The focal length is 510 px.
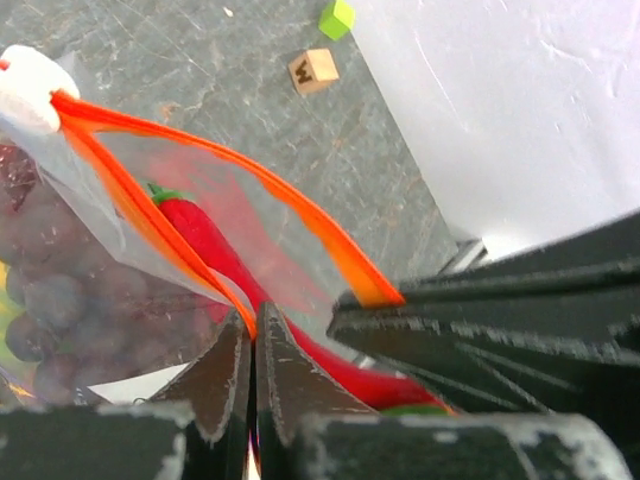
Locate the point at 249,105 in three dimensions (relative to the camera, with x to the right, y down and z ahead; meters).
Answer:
(-0.063, -0.118, 0.450)

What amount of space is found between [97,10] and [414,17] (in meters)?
0.335

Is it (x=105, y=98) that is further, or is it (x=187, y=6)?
(x=187, y=6)

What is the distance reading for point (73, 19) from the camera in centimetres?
35.7

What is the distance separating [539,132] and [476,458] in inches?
22.24

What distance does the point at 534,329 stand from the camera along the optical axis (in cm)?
13.0

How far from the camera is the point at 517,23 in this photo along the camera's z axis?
20.04 inches

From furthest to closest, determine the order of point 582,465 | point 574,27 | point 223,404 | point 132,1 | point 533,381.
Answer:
point 574,27
point 132,1
point 533,381
point 223,404
point 582,465

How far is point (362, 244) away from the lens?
0.507 metres

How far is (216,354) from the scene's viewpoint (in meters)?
0.100

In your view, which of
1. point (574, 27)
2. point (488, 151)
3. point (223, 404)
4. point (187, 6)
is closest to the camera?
point (223, 404)

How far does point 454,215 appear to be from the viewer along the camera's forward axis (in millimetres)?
647

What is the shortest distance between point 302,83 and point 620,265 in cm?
39.6

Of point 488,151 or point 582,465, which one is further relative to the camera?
point 488,151

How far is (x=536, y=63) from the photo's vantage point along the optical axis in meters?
0.516

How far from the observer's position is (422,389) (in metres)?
0.166

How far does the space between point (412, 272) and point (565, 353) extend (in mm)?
423

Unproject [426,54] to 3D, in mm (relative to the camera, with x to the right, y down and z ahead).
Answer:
(113, -201, 576)

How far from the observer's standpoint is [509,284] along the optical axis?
0.462ft

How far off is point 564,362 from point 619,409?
19 millimetres

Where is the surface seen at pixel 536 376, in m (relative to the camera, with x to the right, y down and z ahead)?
(0.057, 0.036, 0.143)

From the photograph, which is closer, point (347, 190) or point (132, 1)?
point (132, 1)

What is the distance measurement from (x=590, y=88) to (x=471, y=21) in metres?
0.128
